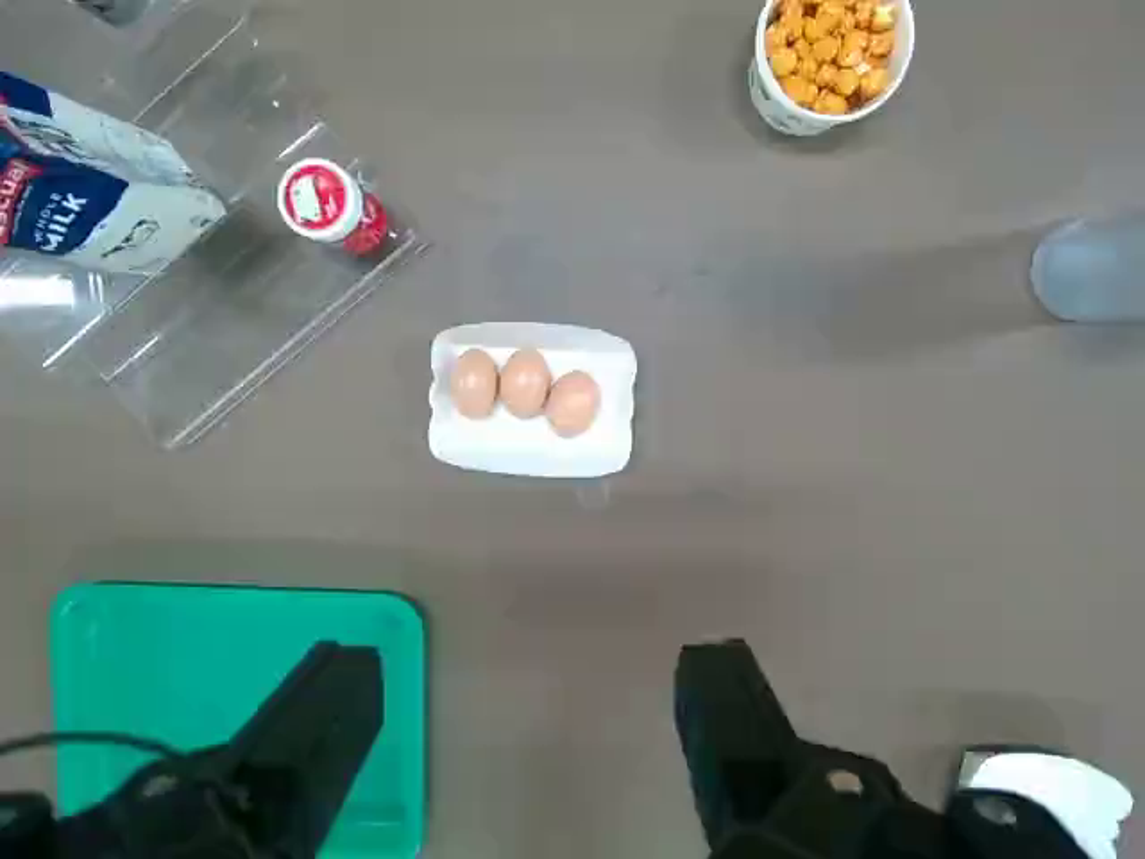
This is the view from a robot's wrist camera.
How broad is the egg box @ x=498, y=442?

0.174 m

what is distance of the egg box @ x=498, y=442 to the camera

0.608 m

